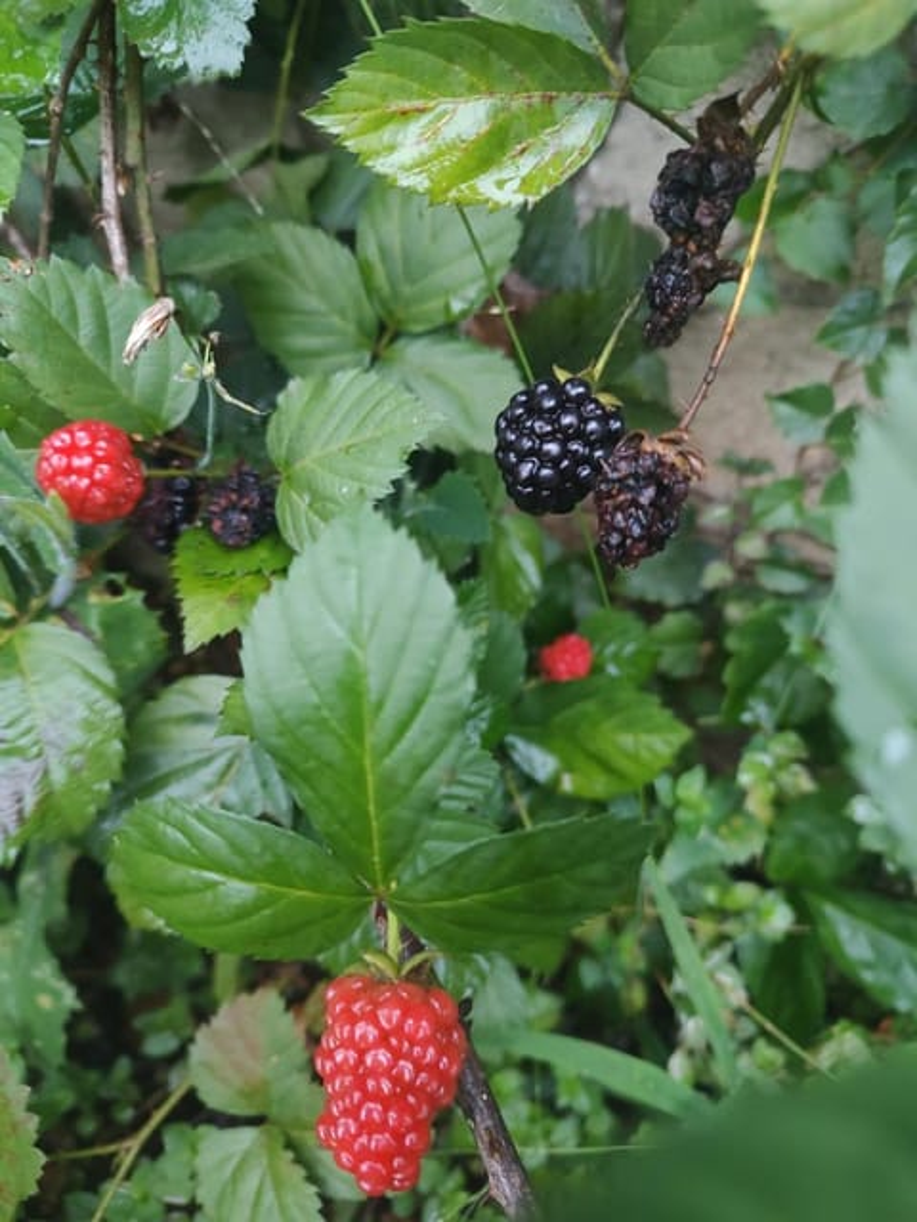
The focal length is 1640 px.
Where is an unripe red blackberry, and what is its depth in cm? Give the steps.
Location: (384, 1075)
Endpoints: (373, 1196), (398, 980)
Apparent size = sqrt((398 - 373)^2 + (1196 - 980)^2) = 217 px
True size ≈ 2.6 cm
Distance from the camera = focal length * true size / apparent size = 1640 * 2.6 / 217 = 19.6 cm
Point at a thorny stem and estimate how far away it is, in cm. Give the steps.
Location: (747, 264)
Endpoints: (686, 428), (801, 77)
Apparent size = sqrt((801 - 686)^2 + (428 - 77)^2) = 369 px
True size ≈ 4.8 cm
Distance from the camera = focal length * true size / apparent size = 1640 * 4.8 / 369 = 21.3 cm
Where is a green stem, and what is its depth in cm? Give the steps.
Location: (140, 167)
Endpoints: (128, 42), (155, 296)
Apparent size = sqrt((155 - 128)^2 + (296 - 42)^2) = 255 px
True size ≈ 4.0 cm
Distance from the camera = focal length * true size / apparent size = 1640 * 4.0 / 255 = 25.7 cm
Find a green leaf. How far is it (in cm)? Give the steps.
Location: (362, 690)
Endpoints: (350, 518), (373, 884)
Apparent size = sqrt((373 - 350)^2 + (884 - 518)^2) = 367 px
True size ≈ 4.4 cm
Distance from the camera = focal length * true size / apparent size = 1640 * 4.4 / 367 = 19.7 cm
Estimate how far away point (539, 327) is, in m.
0.283
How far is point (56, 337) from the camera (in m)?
0.235
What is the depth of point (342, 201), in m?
0.307
